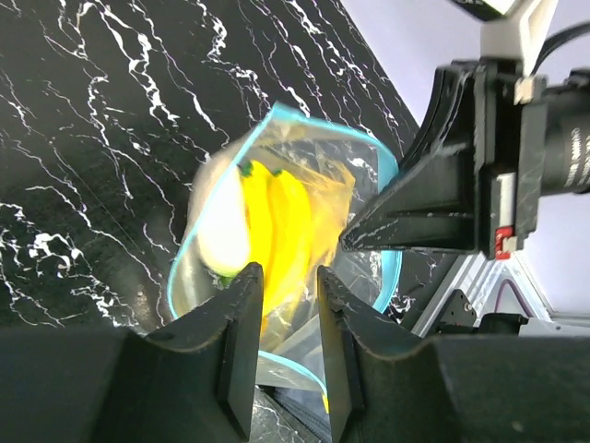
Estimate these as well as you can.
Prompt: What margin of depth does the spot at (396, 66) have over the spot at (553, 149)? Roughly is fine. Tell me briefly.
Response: About 49 centimetres further away.

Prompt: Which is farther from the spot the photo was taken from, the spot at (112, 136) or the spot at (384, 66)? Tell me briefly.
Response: The spot at (384, 66), I'd say.

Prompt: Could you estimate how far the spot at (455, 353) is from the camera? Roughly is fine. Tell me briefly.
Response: It's 3 centimetres away.

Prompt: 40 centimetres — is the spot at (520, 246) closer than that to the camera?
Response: Yes

